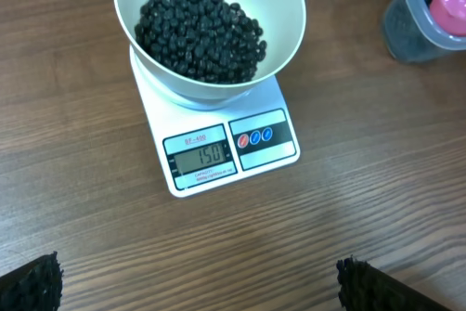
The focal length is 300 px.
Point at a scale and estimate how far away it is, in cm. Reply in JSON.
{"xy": [226, 140], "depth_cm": 31.9}
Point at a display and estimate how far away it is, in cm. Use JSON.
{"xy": [193, 161], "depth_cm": 30.9}
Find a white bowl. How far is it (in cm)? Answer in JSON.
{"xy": [279, 14], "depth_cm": 30.0}
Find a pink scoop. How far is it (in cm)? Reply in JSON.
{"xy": [463, 17], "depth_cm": 35.7}
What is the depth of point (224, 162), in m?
0.316
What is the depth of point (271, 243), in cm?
32.7
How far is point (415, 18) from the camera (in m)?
0.344
